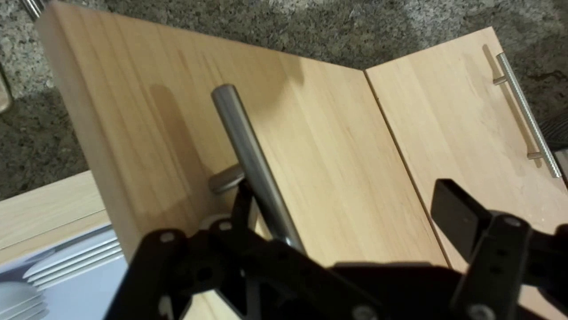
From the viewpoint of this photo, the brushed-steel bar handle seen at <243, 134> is 135mm away.
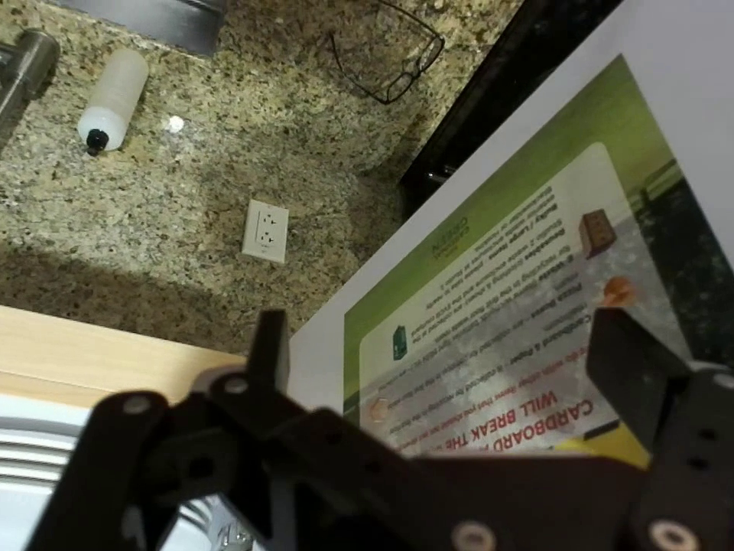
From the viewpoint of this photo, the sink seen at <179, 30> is 856mm away.
